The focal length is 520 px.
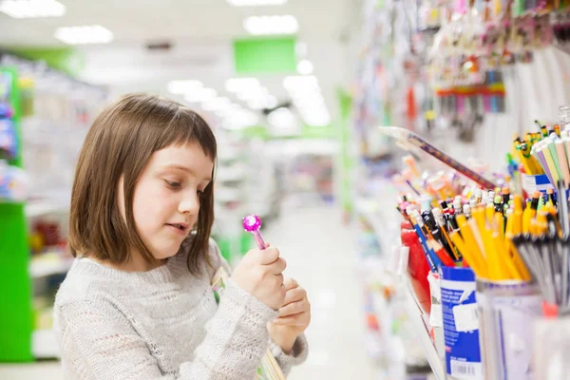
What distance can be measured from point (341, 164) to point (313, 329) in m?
8.42

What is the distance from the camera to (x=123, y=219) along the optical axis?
1.01 metres

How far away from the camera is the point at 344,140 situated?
12336mm

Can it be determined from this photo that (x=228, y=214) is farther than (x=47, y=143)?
Yes

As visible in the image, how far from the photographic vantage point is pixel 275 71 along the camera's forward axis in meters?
7.61

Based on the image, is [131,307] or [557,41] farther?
[557,41]

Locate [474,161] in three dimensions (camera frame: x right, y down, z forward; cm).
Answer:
(45, -7, 121)

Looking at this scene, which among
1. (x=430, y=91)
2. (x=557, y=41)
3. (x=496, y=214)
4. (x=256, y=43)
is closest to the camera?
(x=496, y=214)

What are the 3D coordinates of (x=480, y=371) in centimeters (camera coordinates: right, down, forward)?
(25, 23, 66)

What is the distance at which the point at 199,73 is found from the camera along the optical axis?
7379 mm

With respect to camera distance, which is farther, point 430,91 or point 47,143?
point 47,143

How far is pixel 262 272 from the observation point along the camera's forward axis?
0.85 metres

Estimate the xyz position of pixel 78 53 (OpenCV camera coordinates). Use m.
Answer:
(-2.96, -1.95, 7.39)

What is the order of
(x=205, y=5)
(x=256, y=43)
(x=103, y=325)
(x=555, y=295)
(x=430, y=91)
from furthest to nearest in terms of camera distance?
(x=256, y=43) → (x=205, y=5) → (x=430, y=91) → (x=103, y=325) → (x=555, y=295)

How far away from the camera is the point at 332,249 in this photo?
337 inches

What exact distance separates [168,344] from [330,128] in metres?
20.5

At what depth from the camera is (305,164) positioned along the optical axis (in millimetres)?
20266

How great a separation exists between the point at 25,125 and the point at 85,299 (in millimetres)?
3516

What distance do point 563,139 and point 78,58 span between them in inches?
303

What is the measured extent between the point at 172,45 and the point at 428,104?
572 centimetres

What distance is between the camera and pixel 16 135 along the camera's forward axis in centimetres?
380

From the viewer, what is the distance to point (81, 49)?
24.2 ft

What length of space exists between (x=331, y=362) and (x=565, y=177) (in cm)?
329
